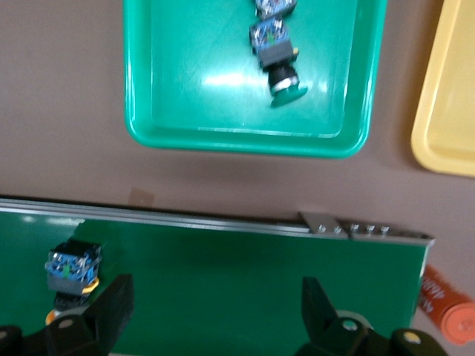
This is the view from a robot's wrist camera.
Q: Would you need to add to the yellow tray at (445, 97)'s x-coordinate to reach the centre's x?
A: No.
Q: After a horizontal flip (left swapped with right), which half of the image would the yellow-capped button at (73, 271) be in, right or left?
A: Right.
